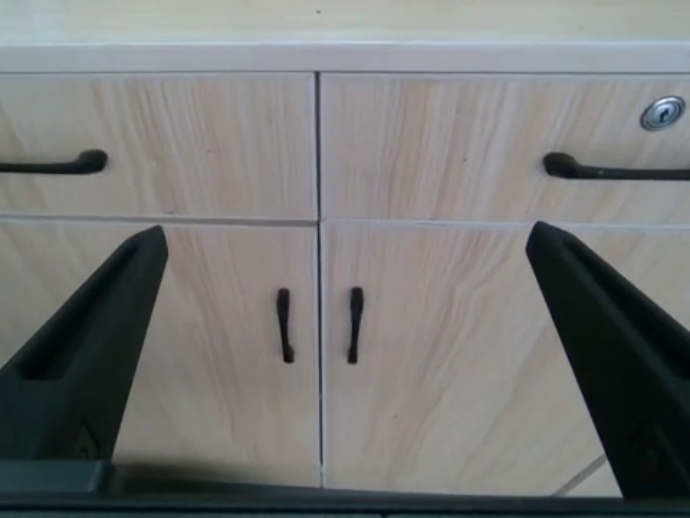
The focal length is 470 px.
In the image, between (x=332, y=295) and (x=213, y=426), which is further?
(x=213, y=426)

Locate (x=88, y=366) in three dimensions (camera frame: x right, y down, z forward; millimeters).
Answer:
(-43, 18, 76)

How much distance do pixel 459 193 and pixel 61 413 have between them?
0.368m

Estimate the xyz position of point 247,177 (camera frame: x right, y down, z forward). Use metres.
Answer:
(-0.078, -0.065, 0.374)

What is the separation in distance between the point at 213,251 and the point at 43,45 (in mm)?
217

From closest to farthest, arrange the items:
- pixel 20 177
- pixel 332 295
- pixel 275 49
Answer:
pixel 275 49 → pixel 20 177 → pixel 332 295

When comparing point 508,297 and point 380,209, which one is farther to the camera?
point 508,297

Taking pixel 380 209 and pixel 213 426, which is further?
pixel 213 426

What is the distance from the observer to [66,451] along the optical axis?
6.8cm

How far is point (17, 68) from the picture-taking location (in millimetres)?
295

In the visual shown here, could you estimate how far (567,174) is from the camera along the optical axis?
1.191ft

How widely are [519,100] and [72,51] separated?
0.299 meters

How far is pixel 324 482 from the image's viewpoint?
36.17 inches

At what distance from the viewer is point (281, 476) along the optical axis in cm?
92.1

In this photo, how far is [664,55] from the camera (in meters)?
0.308

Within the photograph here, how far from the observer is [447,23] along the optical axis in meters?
0.310

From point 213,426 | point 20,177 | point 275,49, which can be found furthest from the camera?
point 213,426

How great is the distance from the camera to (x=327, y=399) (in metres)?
0.730

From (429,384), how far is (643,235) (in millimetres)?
356

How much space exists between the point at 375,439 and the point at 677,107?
66.5 centimetres

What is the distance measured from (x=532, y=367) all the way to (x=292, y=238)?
0.401 metres

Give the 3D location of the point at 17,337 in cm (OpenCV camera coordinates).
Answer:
(-44.0, 10.6, 60.3)

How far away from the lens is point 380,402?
28.95 inches
